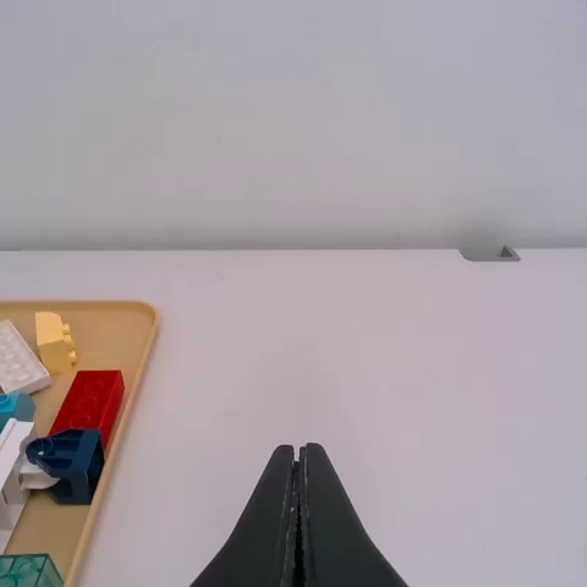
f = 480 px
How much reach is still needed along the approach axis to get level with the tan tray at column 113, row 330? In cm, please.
approx. 29.8 centimeters
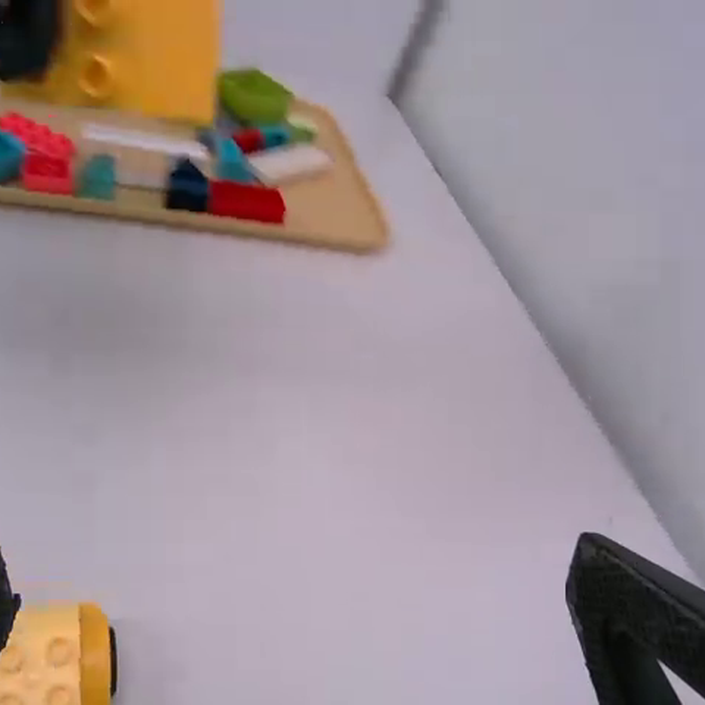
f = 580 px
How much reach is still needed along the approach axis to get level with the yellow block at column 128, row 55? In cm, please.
approx. 8.8 centimeters
